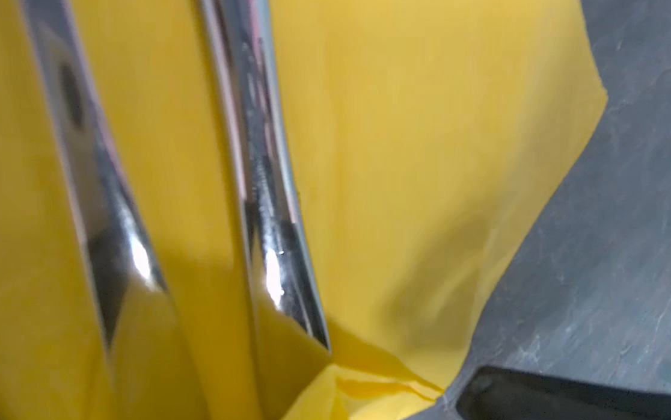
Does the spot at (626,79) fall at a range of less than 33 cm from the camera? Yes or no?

yes

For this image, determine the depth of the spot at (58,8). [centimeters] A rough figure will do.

5 cm

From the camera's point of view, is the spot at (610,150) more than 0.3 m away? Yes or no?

no

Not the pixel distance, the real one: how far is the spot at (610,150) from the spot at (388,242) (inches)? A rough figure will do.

4 in

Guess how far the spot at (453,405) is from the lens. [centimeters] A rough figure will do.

13 cm

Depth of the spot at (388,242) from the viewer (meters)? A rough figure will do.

0.09 m

